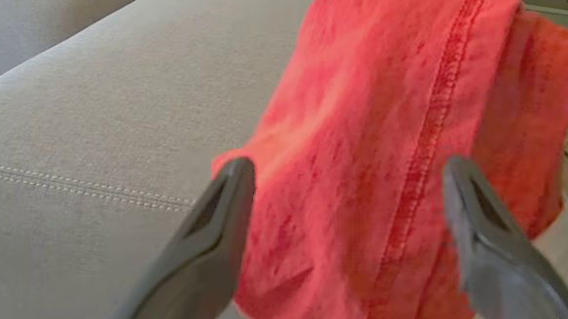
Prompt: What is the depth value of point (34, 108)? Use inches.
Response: The depth of point (34, 108) is 19.6 inches.

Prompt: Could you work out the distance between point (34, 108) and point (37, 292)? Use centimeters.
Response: In the real scene, point (34, 108) and point (37, 292) are separated by 17.2 centimeters, point to point.

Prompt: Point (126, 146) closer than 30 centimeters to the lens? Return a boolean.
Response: False

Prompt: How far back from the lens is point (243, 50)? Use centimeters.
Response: The z-distance from the camera to point (243, 50) is 57.7 centimeters.

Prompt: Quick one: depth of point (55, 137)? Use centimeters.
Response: The range from the camera to point (55, 137) is 46.9 centimeters.

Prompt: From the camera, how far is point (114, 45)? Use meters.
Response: The distance from the camera to point (114, 45) is 0.586 meters.

